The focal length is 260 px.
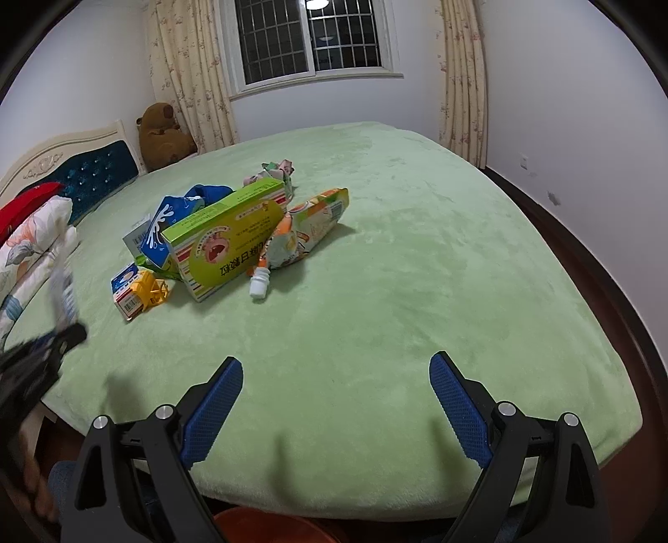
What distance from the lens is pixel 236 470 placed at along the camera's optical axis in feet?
0.41

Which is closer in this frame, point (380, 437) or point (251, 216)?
point (380, 437)

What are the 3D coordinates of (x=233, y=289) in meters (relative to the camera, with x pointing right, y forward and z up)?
(-0.109, 0.255, 0.000)

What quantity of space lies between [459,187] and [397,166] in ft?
0.56

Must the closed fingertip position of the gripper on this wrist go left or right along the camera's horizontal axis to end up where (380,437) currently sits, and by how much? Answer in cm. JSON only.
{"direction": "right", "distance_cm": 2.5}

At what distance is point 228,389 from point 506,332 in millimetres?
197

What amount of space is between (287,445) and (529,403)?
6.42 inches

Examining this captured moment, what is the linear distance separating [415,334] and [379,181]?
0.35 m

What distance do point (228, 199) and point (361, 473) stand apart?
10.45 inches

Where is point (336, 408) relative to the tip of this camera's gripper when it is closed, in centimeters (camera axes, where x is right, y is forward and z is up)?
(-0.1, 2.1, -3.9)

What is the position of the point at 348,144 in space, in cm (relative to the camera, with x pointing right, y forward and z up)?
(3.9, 78.4, 50.0)

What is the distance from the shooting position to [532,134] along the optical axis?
3.753 feet

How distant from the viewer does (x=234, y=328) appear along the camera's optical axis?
8.33 inches

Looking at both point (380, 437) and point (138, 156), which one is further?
point (138, 156)

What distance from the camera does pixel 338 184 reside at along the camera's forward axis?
0.46 metres

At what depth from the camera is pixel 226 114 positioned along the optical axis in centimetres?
171.8

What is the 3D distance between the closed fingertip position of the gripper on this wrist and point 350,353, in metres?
0.05

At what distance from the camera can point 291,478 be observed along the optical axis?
0.12m

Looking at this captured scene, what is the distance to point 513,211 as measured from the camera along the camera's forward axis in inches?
12.90

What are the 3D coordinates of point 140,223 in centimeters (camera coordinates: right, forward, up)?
(-34.6, 34.2, 11.5)

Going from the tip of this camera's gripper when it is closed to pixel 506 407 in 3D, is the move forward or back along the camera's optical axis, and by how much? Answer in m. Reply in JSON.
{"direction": "back", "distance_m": 0.063}

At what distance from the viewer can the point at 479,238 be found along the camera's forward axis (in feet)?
0.89

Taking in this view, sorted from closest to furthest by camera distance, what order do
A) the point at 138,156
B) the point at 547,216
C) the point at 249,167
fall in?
the point at 249,167
the point at 547,216
the point at 138,156

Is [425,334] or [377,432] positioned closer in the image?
[377,432]

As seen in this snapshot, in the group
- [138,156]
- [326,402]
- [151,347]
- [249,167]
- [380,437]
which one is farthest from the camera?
[138,156]

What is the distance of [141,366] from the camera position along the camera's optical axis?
0.615ft

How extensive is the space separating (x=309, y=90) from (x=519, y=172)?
6.084 ft
